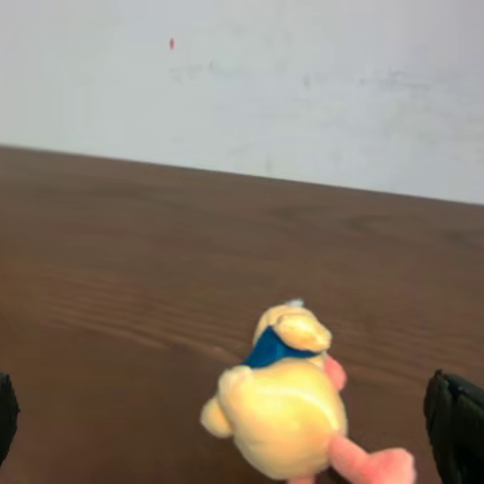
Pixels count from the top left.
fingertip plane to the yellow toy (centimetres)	9.3
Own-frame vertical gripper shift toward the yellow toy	down
